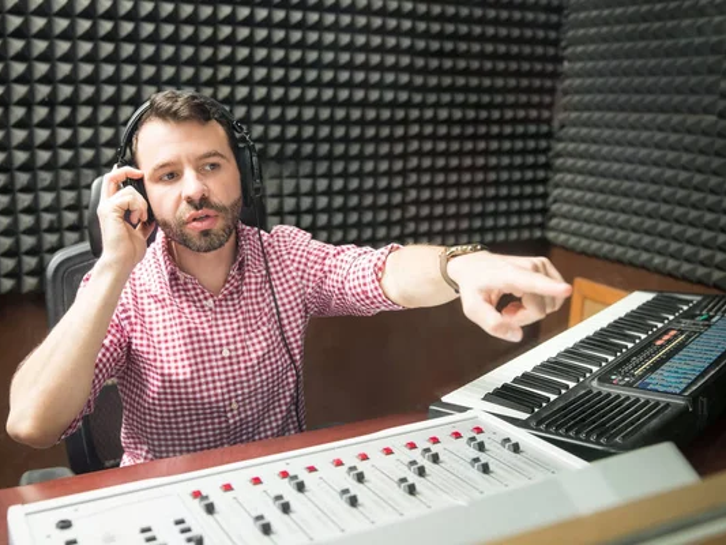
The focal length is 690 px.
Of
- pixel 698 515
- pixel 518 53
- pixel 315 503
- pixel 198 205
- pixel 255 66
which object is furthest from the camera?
pixel 518 53

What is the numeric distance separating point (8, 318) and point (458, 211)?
4.92 ft

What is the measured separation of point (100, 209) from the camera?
1123mm

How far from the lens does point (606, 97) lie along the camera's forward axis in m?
2.45

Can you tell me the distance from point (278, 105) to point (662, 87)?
4.11 feet

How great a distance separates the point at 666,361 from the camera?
1202mm

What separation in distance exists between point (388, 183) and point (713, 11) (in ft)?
3.65

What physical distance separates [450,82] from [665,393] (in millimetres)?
1576

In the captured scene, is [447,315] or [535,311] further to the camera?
[447,315]

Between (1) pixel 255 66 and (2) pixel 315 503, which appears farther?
(1) pixel 255 66

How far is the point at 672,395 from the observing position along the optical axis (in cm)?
103

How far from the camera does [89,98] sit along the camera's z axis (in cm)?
184

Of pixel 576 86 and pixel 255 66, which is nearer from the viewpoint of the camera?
pixel 255 66

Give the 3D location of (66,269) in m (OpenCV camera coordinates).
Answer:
(-0.57, -0.01, 1.32)

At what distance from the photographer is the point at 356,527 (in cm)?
69

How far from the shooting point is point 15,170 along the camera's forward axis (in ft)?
5.93

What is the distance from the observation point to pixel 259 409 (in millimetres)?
1308

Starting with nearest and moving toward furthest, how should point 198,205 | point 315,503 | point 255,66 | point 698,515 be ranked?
point 698,515, point 315,503, point 198,205, point 255,66

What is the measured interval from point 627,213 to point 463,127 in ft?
2.15

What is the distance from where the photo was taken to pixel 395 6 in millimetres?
2200

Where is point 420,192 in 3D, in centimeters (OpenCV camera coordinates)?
(20, -28, 240)

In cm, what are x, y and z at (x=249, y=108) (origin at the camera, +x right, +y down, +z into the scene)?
(-34, -49, 205)

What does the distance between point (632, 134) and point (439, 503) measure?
77.9 inches
